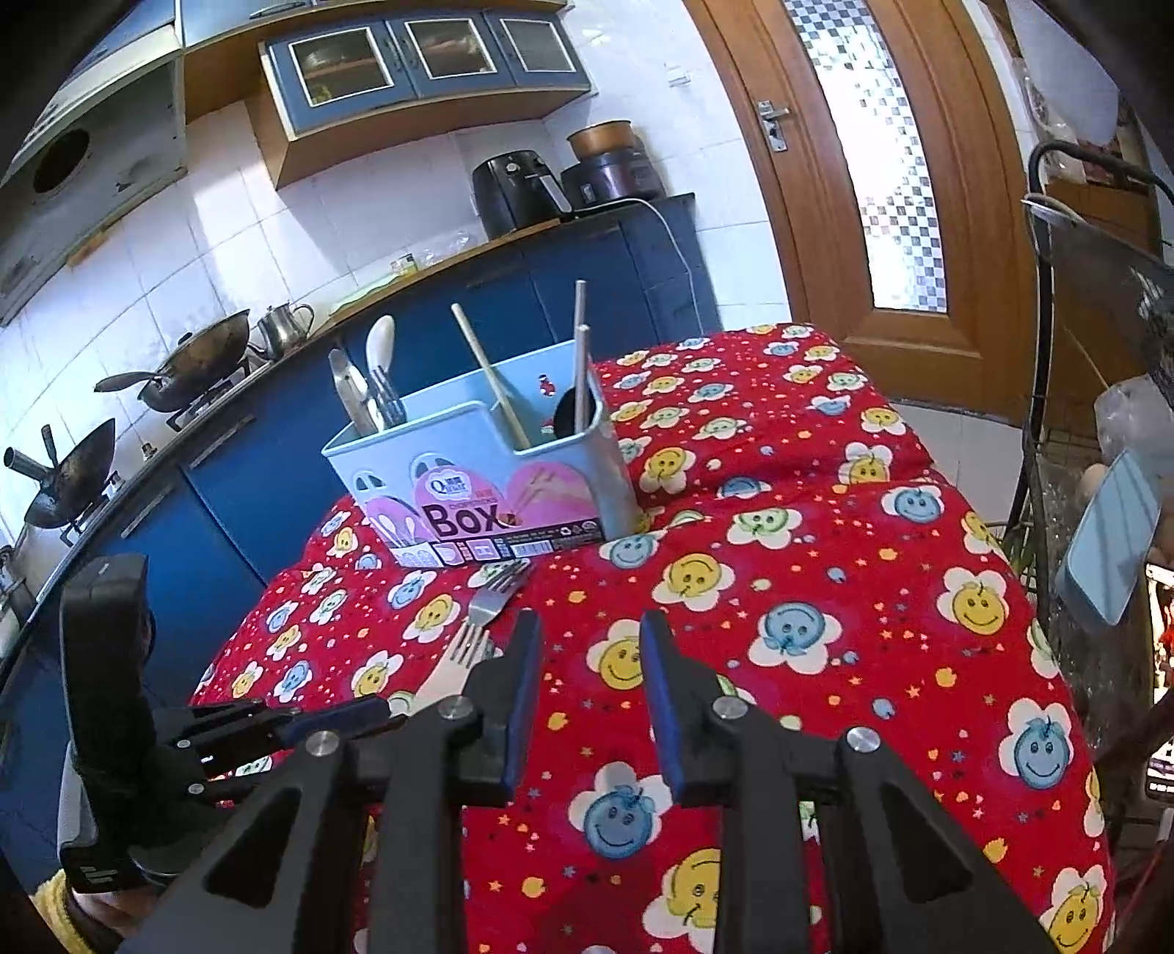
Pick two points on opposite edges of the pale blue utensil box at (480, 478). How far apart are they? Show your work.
Actual span ≈ 12.7 cm
Opposite edges: (449, 380), (506, 559)
Apparent span = √((506 - 449)² + (559 - 380)²) = 188 px
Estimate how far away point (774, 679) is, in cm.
15.7
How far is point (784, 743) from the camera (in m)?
0.07
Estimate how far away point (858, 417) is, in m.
0.28
